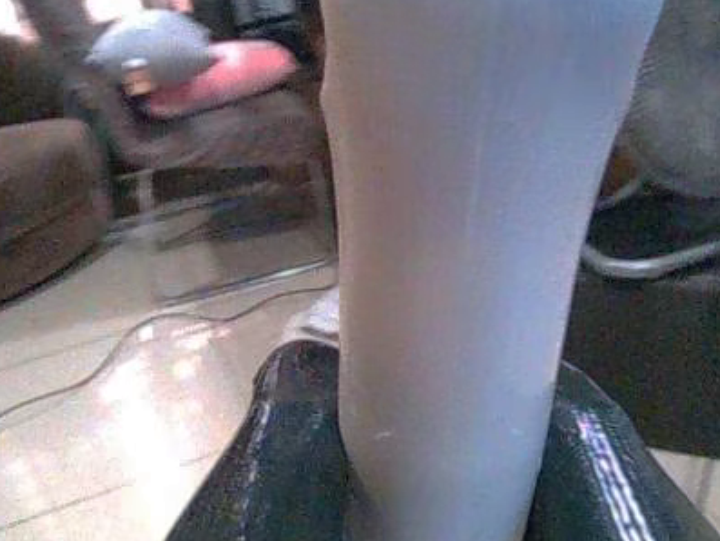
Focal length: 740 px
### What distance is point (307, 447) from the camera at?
6.4 centimeters

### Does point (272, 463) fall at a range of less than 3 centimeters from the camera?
No

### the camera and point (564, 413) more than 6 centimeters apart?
Yes

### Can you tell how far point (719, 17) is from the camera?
88.1 centimeters

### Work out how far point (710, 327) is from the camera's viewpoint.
94.2 centimeters

